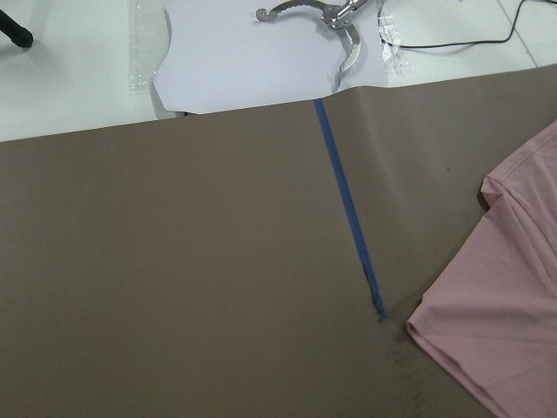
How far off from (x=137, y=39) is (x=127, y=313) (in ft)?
1.472

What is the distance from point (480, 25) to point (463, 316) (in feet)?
1.767

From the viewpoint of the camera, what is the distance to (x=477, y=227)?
0.418 m

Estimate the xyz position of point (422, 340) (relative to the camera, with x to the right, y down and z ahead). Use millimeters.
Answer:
(131, 118, 369)

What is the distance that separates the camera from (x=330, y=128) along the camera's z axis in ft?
1.491

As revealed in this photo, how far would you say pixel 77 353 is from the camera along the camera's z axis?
34.7cm

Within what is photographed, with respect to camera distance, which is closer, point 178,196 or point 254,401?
point 254,401

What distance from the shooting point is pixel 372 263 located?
396mm

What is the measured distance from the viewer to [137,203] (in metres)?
0.406

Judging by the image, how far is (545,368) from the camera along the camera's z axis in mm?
367

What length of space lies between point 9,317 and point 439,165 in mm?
448

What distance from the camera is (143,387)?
34.0 cm

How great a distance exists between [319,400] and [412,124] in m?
0.311

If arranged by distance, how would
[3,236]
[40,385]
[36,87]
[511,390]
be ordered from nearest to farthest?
[40,385]
[511,390]
[3,236]
[36,87]

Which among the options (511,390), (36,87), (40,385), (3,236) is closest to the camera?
(40,385)

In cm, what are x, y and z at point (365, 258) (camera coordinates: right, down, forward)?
(8.6, 4.6, 39.8)

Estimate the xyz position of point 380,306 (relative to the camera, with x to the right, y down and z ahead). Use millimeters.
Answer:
(96, 89, 380)

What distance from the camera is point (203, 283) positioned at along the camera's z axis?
37.8cm

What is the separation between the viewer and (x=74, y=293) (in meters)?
0.367

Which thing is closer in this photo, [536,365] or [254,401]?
[254,401]

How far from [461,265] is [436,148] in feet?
0.441

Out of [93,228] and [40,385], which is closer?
[40,385]

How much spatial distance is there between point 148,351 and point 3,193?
21.8cm
